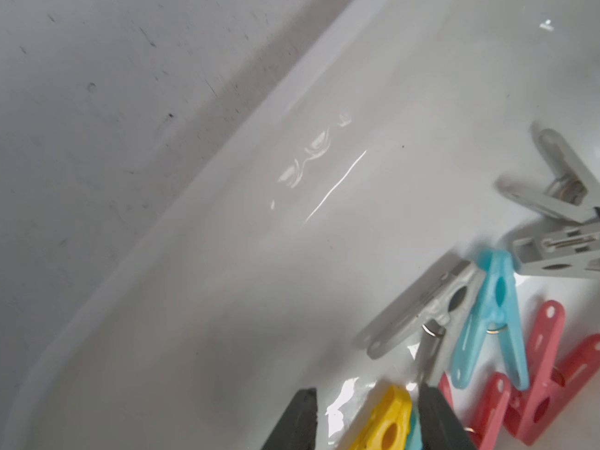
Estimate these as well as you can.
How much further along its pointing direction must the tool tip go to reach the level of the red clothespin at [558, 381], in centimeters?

around 2.9 centimeters

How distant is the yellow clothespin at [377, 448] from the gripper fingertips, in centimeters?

around 5.7 centimeters

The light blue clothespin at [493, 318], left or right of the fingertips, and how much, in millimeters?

63 millimeters to the right

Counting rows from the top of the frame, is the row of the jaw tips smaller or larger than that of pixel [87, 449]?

smaller

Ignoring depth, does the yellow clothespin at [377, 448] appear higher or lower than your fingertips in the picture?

lower

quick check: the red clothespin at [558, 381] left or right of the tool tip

right

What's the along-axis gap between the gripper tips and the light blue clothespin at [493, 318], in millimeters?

around 37 millimeters

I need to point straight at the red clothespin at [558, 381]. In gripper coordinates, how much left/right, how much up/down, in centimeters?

9.5 centimeters to the right, then 3.7 centimeters down

